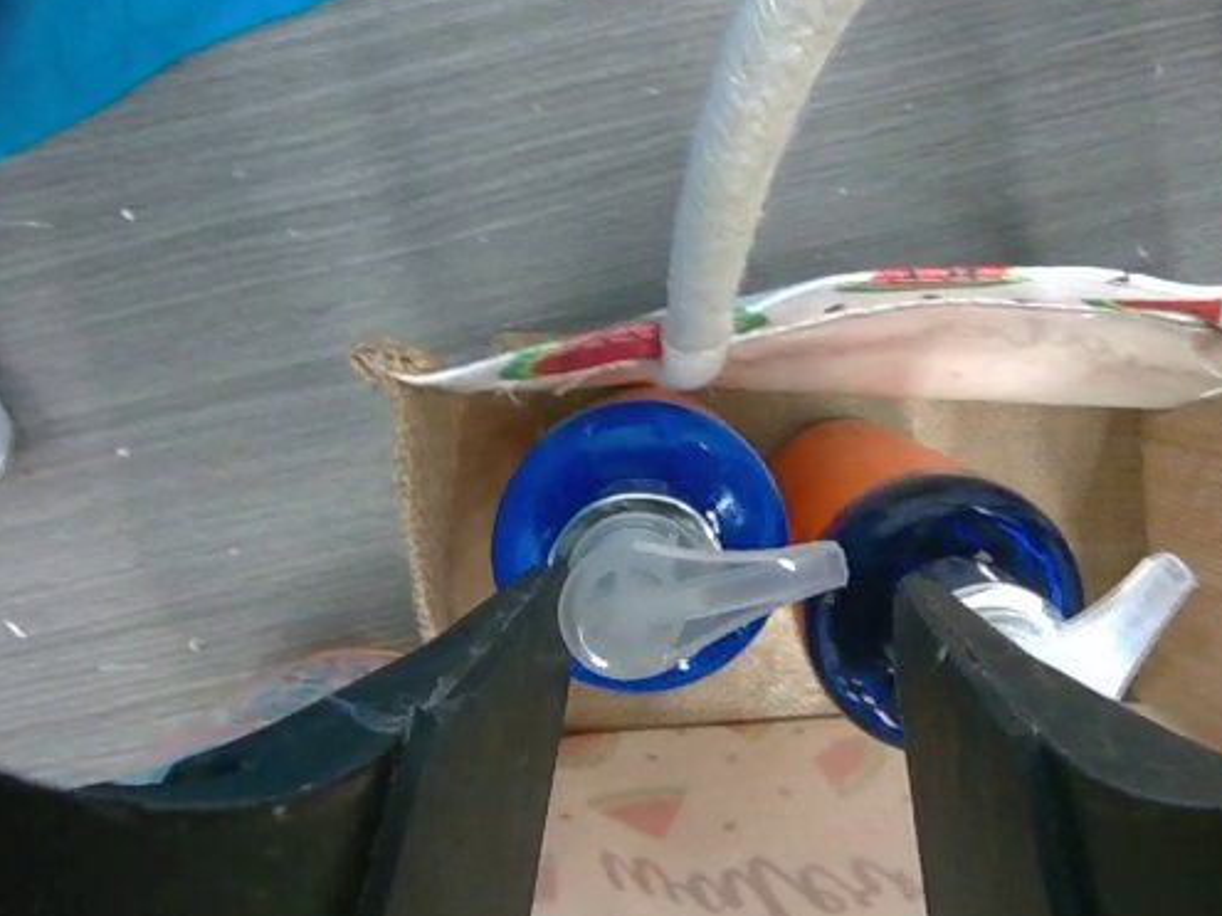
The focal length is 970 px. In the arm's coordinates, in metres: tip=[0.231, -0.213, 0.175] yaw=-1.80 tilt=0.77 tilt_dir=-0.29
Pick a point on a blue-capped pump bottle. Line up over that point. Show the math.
Blue-capped pump bottle: at (643, 492)
Going straight down, the gripper lands at: (730, 593)
Gap right in the image: about -0.014 m
Gap up in the image: about 0.012 m
Image right, in the arm's axes = (cos(yaw), sin(yaw)) = (cos(-1.80), sin(-1.80)) = (-0.227, -0.974)
Image up, in the arm's axes = (-sin(yaw), cos(yaw)) = (0.974, -0.227)
Move = gap right * image right + gap up * image up = -0.014 * (-0.227, -0.974) + 0.012 * (0.974, -0.227) = (0.015, 0.011) m
Target = tip + move = (0.231, -0.213) + (0.015, 0.011) = (0.246, -0.202) m
Distance to move = sqrt(0.015^2 + 0.011^2) = 0.019 m
Lined up to begin with (within 0.02 m)? 0.019 < 0.02, so yes
